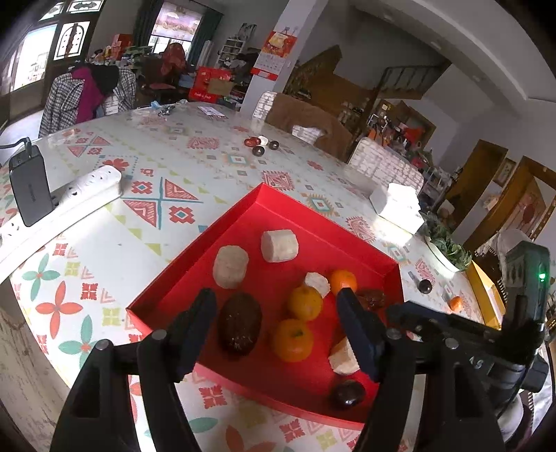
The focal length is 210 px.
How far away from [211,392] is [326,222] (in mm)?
240

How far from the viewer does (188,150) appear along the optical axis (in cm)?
36.1

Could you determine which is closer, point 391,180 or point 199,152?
point 199,152

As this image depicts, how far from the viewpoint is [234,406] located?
0.116 m

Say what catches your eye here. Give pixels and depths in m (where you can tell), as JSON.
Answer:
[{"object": "black adapter", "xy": [29, 181]}, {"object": "red tray", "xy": [312, 239], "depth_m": 0.291}, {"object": "tissue box", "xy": [396, 205], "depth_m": 0.448}, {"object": "yellow tray", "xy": [487, 296]}, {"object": "white power strip", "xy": [70, 198]}, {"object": "dark round fruit", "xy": [347, 395], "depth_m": 0.126}]

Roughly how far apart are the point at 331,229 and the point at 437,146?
5.073 metres

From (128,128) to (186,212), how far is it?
33.3 cm

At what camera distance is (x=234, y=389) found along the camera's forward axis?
114mm

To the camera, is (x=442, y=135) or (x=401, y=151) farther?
(x=442, y=135)

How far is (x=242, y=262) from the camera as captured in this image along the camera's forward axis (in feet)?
0.580

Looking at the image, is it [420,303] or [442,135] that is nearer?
[420,303]

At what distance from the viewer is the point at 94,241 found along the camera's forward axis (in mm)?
158

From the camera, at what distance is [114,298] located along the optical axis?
134 millimetres

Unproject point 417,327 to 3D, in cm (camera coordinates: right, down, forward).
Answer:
(11.3, 7.4, 13.3)

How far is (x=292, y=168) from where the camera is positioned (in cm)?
47.4

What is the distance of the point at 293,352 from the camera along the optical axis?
14.1 cm

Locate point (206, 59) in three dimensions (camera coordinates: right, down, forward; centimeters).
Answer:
(-197.3, -491.0, 427.2)

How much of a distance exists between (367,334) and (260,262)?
0.532 feet
